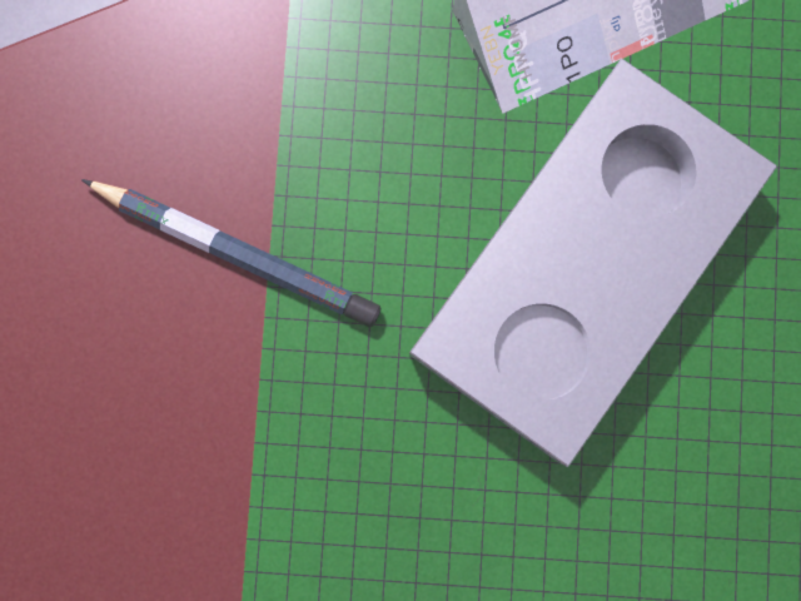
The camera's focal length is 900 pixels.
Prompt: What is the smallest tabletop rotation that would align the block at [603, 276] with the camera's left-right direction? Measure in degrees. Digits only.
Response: 54

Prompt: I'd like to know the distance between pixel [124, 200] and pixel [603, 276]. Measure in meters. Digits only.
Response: 0.16

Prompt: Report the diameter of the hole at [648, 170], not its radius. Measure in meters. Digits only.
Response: 0.03

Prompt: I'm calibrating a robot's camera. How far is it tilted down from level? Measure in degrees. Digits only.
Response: 85

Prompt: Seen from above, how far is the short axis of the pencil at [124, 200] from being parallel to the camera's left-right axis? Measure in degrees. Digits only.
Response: 65

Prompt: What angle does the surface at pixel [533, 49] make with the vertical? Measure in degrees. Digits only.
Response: 54

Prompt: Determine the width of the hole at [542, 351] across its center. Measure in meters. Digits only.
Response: 0.03

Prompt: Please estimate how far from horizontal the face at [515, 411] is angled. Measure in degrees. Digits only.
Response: 0

